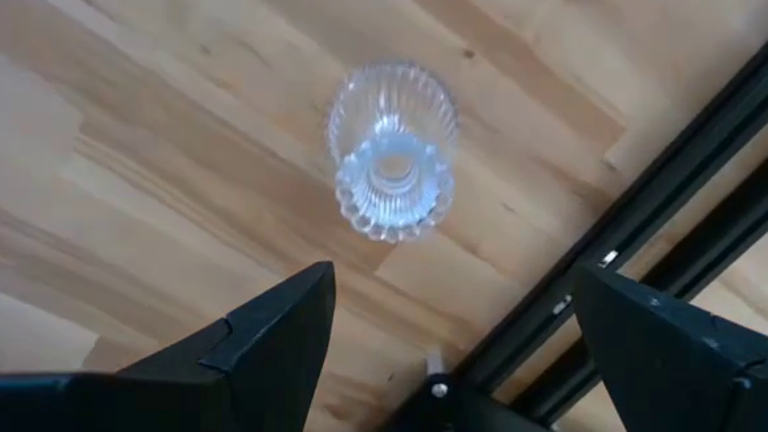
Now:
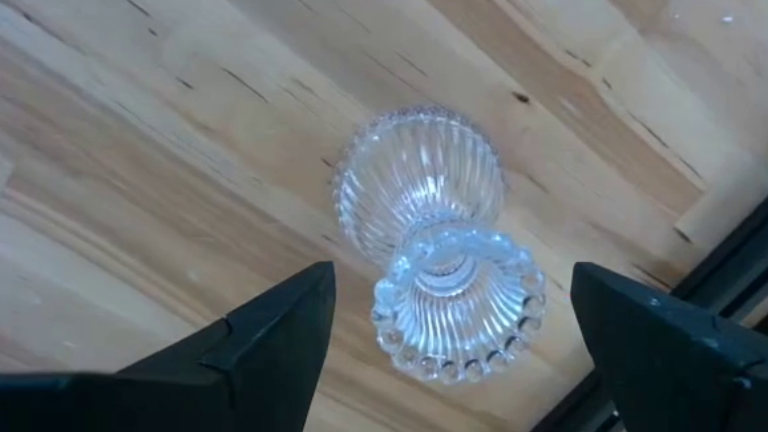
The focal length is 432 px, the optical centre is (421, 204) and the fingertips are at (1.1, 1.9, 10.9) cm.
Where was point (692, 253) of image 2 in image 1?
[619, 181]
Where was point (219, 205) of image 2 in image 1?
[236, 144]
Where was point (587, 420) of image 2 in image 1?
[532, 321]
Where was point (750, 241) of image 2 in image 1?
[665, 169]
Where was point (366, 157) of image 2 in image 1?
[345, 101]
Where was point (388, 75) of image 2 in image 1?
[362, 37]
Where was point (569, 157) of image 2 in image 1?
[509, 100]
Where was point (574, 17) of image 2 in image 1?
out of view
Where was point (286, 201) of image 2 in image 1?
[286, 141]
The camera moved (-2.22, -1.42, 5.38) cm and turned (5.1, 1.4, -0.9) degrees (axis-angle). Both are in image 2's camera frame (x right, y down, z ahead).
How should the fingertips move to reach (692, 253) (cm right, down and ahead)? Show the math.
Same point in image 1: (619, 181)
Lens distortion: small
Without the rotation = (619, 181) rotated by (-5.1, -1.4, 0.9) degrees = (606, 223)
Shift in x = 606 − 692 = -86 px
Pixels from centre = 606 − 421 = 185 px
Depth = (focal length × move right − pixels from centre × move ahead) ÷ shift = (432 × (-2.22) − 185 × 5.38) ÷ (-86) = (-959.04 − 995.3) ÷ (-86) = -1954.34 ÷ (-86) = 22.7 cm
Right of the camera ≈ 14.4 cm
Down from the camera ≈ 2.6 cm
From the fingertips = (right, down, depth) − fingertips = (14.4, 2.6, 22.7) − (1.1, 1.9, 10.9) = (13.3, 0.7, 11.8) cm
Would closing now pinch that exact spot? no
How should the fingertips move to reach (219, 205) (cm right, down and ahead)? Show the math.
Same point in image 1: (236, 144)
Lens distortion: small
Without the rotation = (236, 144) rotated by (-5.1, -1.4, 0.9) degrees = (226, 179)
Shift in y = 179 − 205 = -26 px
Pixels from centre = 179 − 204 = -25 px
Depth = (focal length × move down − pixels from centre × move ahead) ÷ shift = (432 × (-1.42) − (-25) × 5.38) ÷ (-26) = (-613.44 − (-134.5)) ÷ (-26) = -478.94 ÷ (-26) = 18.4 cm
Right of the camera = (x − centre x) × depth ÷ focal length = (219 − 421) × 18.4 ÷ 432 = -8.6 cm
Down from the camera = (y − centre y) × depth ÷ focal length = (205 − 204) × 18.4 ÷ 432 = 0.0 cm
From the fingertips = (right, down, depth) − fingertips = (-8.6, 0.0, 18.4) − (1.1, 1.9, 10.9) = (-9.7, -1.9, 7.5) cm
Would closing now pinch that exact spot? no
